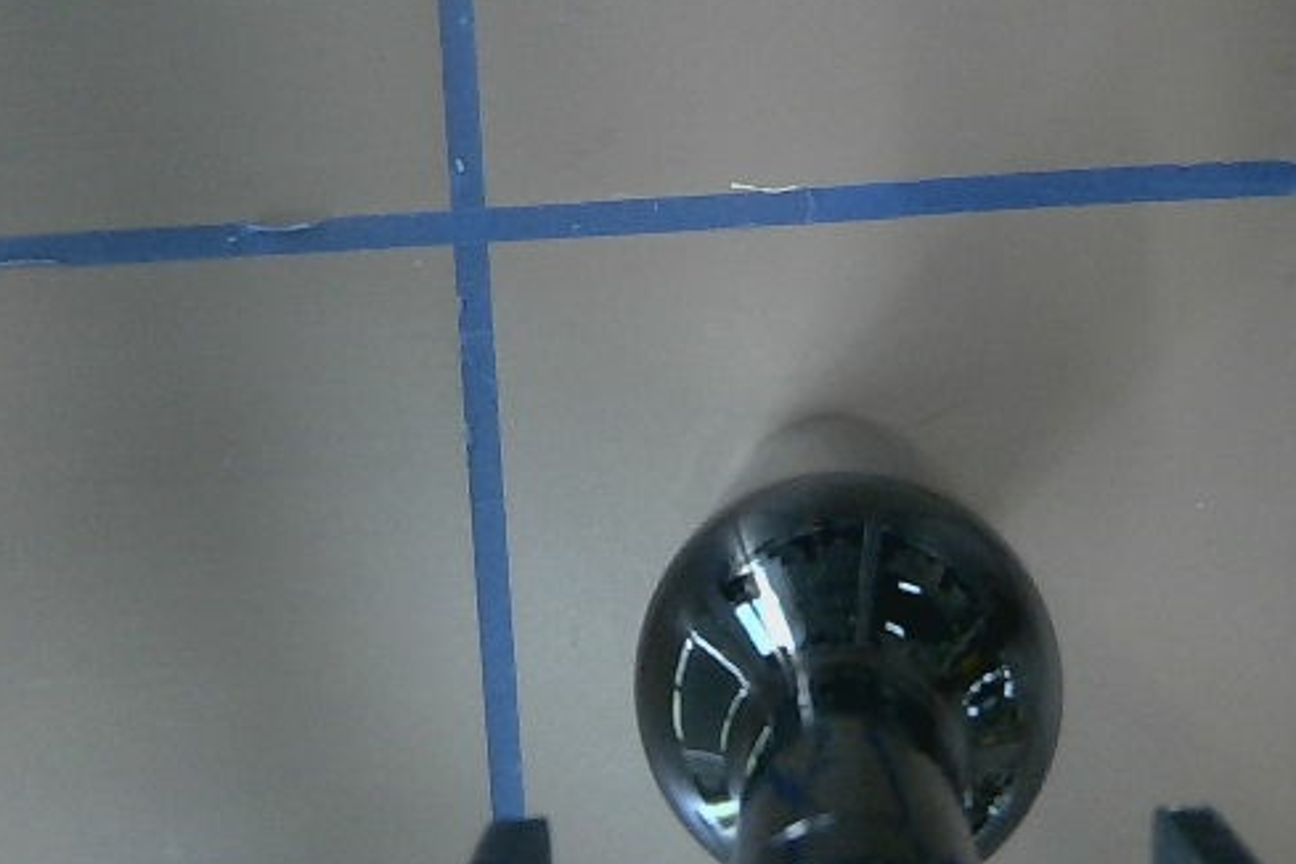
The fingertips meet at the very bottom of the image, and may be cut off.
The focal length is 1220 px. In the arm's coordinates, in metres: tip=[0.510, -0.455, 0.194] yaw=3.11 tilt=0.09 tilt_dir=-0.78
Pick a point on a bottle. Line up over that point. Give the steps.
Bottle: at (852, 690)
Spot straight below the gripper: (849, 860)
Gap right in the picture ≈ 0.000 m
Gap up in the picture ≈ 0.018 m
Picture right, in the arm's axes = (cos(yaw), sin(yaw)) = (cos(3.11), sin(3.11)) = (-1.000, 0.032)
Picture up, in the arm's axes = (-sin(yaw), cos(yaw)) = (-0.032, -1.000)
Move = gap right · picture right + gap up · picture up = 0.000 · (-1.000, 0.032) + 0.018 · (-0.032, -1.000) = (-0.001, -0.018) m
Target = tip + move = (0.510, -0.455) + (-0.001, -0.018) = (0.509, -0.473) m
Length of the move = √((-0.001)² + (-0.018)²) = 0.018 m
Lined up before moving (within 0.02 m)? 0.018 < 0.02, so yes
